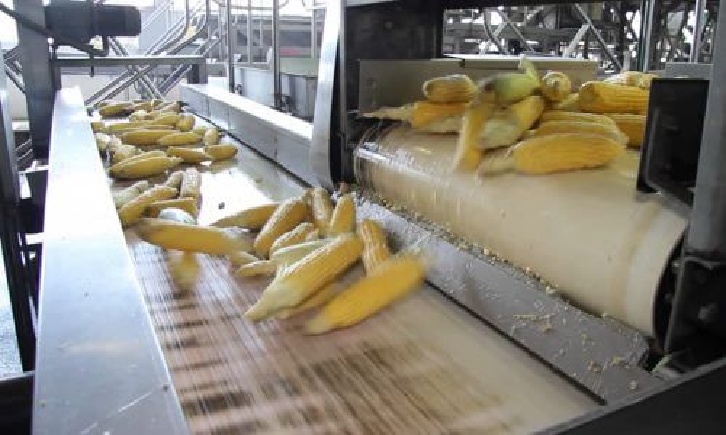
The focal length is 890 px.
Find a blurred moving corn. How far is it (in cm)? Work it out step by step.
Pixel: (370, 295)
Opposite edges: (308, 332), (423, 263)
Size in the image = sqrt((423 - 308)**2 + (332 - 263)**2) = 134 px
Actual size ~ 20.2 cm
Distance from the camera = focal length * actual size / size in the image = 890 * 20.2 / 134 = 134.2 cm
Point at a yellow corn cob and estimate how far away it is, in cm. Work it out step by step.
Pixel: (555, 154)
Opposite edges: (479, 167), (623, 147)
Size in the image = sqrt((623 - 479)**2 + (167 - 147)**2) = 145 px
Actual size ~ 20.2 cm
Distance from the camera = focal length * actual size / size in the image = 890 * 20.2 / 145 = 124.0 cm
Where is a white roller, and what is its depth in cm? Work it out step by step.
Pixel: (542, 219)
Opposite edges: (359, 155), (664, 266)
Size in the image = sqrt((664 - 359)**2 + (266 - 155)**2) = 325 px
Actual size ~ 43.2 cm
Distance from the camera = focal length * actual size / size in the image = 890 * 43.2 / 325 = 118.3 cm
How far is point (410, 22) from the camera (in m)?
1.77
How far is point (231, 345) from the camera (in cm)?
125.0
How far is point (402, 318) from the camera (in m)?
1.33
